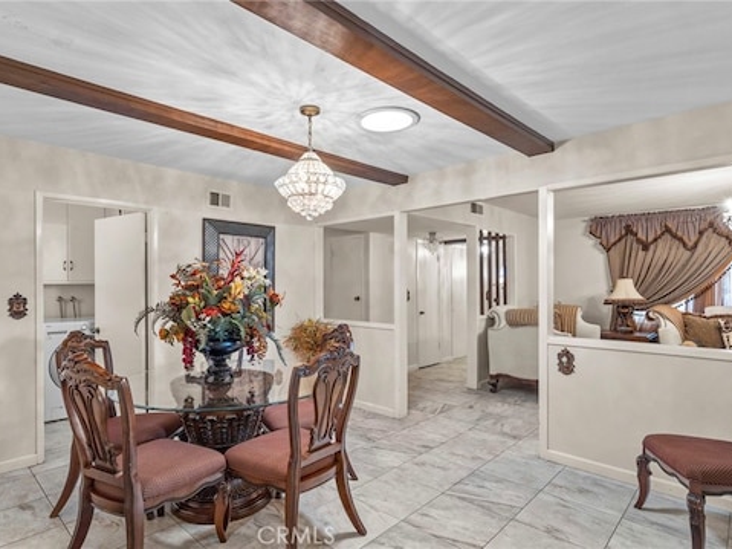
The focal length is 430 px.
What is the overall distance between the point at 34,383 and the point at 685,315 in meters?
6.63

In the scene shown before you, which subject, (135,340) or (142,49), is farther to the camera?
(135,340)

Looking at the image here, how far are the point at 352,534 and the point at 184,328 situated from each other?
4.79 feet

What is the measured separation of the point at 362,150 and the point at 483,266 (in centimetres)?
321

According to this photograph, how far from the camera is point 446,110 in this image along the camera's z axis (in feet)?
7.78

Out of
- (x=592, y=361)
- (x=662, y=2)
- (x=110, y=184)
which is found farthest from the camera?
(x=110, y=184)

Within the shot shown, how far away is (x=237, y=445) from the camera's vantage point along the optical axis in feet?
7.70

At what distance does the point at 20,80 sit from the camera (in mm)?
2241

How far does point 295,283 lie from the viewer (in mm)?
5024

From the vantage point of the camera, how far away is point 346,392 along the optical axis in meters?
2.32

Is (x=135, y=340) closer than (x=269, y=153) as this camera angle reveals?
No

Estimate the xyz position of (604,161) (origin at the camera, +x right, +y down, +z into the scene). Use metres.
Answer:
(1.65, -0.78, 2.86)

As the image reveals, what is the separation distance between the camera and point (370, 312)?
6550 millimetres

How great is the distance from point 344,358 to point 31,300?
266 cm

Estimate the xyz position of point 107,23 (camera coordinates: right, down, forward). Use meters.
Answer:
(-1.02, -1.00, 1.81)

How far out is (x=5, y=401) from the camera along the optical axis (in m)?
3.27

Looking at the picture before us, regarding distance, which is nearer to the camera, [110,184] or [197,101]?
[197,101]

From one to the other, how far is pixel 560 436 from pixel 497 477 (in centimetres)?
61

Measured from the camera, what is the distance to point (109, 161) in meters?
3.73

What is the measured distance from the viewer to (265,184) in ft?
15.2

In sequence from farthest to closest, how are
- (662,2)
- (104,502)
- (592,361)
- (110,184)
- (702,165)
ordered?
(110,184) > (592,361) > (702,165) > (104,502) > (662,2)

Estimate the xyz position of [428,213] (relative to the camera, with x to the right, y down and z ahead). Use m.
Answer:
(0.75, -0.72, 5.02)

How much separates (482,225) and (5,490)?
5.20 m
